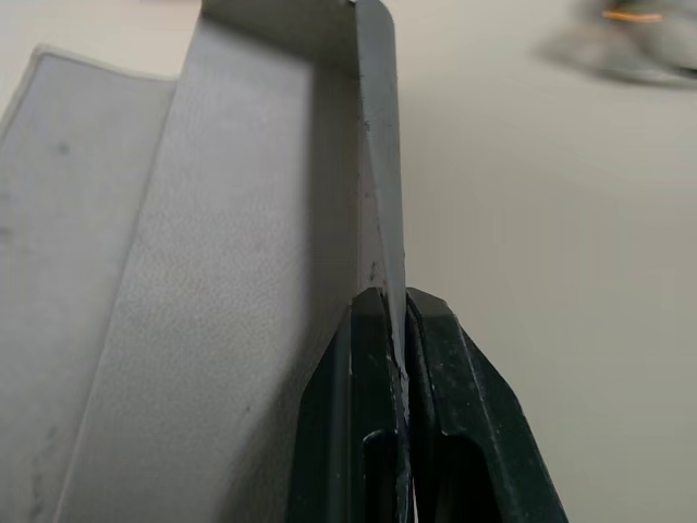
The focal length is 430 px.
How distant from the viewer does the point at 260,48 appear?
0.15m

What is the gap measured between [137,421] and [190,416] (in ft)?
0.03

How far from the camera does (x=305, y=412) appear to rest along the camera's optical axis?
0.06 metres

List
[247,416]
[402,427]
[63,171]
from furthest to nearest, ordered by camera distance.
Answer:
[63,171] > [247,416] > [402,427]

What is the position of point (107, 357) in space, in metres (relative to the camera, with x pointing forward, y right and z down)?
(0.091, -0.052, 0.020)

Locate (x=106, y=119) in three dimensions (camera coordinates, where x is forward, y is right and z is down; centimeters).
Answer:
(13.8, -7.9, -4.7)

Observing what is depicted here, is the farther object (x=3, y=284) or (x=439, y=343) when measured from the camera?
(x=3, y=284)

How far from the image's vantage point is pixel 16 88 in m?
0.15

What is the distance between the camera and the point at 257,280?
105mm

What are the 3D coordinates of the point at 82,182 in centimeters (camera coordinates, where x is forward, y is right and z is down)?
(12.4, -7.8, -2.4)

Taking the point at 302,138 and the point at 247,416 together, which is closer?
the point at 247,416

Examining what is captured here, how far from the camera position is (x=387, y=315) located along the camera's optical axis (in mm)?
75

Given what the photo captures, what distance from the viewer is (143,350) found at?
0.303 ft

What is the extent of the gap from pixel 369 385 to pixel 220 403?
0.131 ft

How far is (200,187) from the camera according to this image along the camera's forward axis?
11.9cm

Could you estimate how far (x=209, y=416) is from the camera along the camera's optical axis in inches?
3.38

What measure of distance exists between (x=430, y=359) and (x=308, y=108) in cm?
10.1

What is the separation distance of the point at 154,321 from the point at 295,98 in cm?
8.5

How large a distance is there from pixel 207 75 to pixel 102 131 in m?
0.04

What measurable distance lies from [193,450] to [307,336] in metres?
0.03

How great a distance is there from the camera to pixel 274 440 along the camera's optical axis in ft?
0.29

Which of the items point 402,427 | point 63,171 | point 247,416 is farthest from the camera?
point 63,171

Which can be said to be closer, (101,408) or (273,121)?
(101,408)
